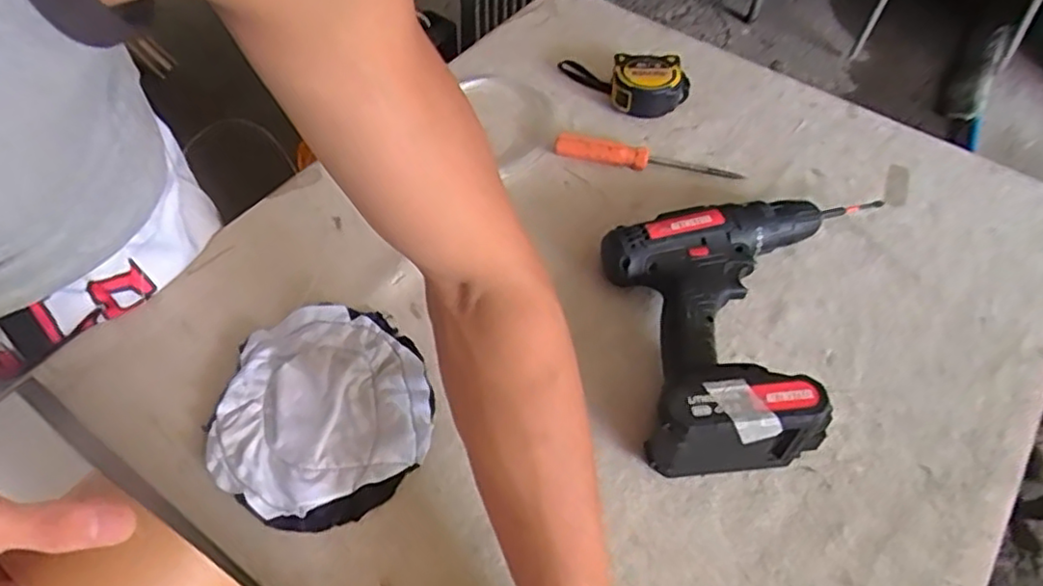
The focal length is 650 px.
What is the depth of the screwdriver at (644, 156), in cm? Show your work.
Edge pixels: (554, 142), (745, 178)
True size across the line of sight: about 18.1 cm
Size in the image = sqrt((745 - 554)^2 + (178 - 142)^2) = 194 px
Distance from the camera = focal length * true size / size in the image = 650 * 18.1 / 194 = 60.6 cm
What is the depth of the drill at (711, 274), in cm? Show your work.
Edge pixels: (882, 201), (652, 467)
True size across the line of sight: about 25.9 cm
Size in the image = sqrt((882 - 652)^2 + (467 - 201)^2) = 352 px
Distance from the camera = focal length * true size / size in the image = 650 * 25.9 / 352 = 47.8 cm
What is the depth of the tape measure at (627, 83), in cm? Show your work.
Edge pixels: (563, 74), (688, 78)
True size across the line of sight: about 12.7 cm
Size in the image = sqrt((688 - 563)^2 + (78 - 74)^2) = 125 px
Distance from the camera = focal length * true size / size in the image = 650 * 12.7 / 125 = 66.0 cm
